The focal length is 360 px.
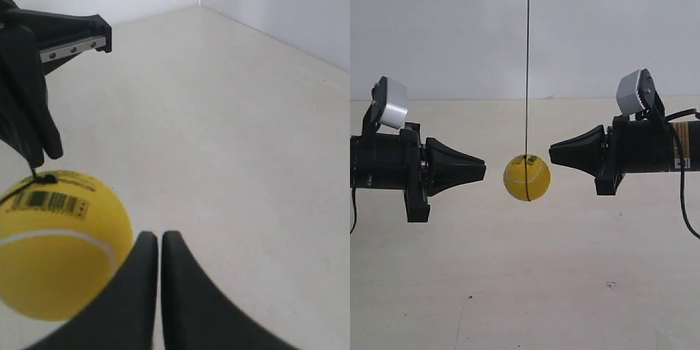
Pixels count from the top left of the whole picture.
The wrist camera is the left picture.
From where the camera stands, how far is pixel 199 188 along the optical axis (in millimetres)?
355

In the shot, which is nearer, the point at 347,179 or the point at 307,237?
the point at 307,237

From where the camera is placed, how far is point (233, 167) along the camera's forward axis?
376mm

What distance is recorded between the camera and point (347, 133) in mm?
403

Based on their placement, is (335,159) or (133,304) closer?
(133,304)

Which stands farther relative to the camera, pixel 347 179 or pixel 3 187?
pixel 3 187

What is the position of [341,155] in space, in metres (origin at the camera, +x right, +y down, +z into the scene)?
(0.170, -0.021, 0.375)

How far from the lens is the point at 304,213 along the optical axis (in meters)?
0.315

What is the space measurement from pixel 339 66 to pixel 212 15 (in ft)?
1.323

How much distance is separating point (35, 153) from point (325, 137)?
32.4cm

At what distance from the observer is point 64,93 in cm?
57.7

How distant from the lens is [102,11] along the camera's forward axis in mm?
832

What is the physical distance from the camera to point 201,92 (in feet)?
1.731

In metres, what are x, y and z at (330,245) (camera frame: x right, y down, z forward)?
(0.120, 0.054, 0.287)

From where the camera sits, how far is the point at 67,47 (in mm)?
226

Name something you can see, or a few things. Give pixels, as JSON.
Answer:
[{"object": "ball", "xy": [51, 245]}]

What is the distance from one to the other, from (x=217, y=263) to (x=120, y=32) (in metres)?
0.687

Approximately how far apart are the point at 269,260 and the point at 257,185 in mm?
88
